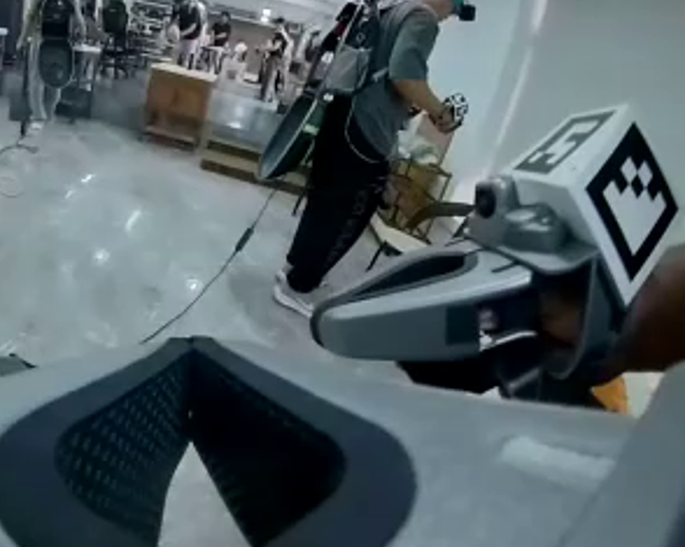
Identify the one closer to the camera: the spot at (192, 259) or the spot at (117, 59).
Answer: The spot at (192, 259).
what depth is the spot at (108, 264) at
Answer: 4.6 ft.
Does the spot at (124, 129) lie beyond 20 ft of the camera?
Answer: No.
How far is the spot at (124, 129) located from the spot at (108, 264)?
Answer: 7.5 ft.
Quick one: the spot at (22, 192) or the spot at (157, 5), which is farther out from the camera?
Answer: The spot at (157, 5).
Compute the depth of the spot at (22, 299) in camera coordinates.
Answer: 3.3 ft.
